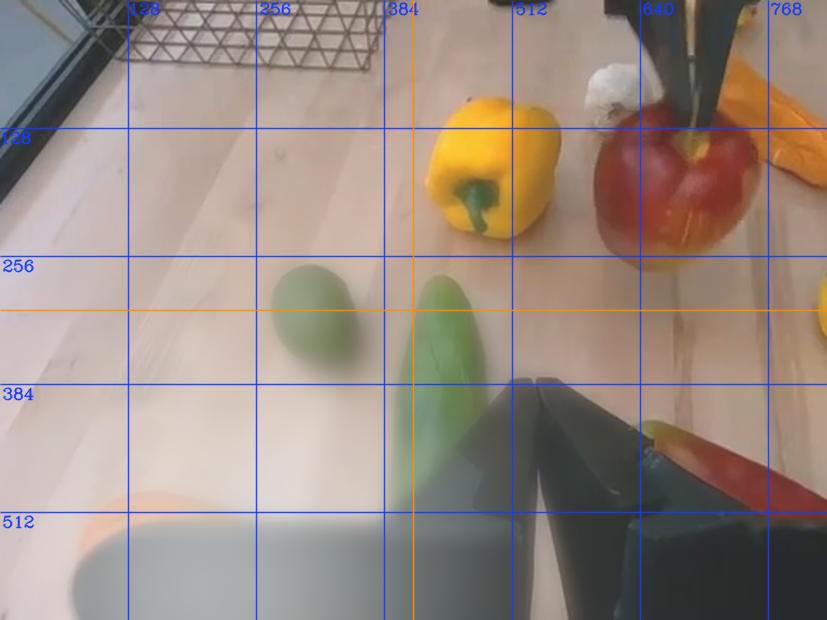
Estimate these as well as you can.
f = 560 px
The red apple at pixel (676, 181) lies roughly 176 millimeters from the fingertips.
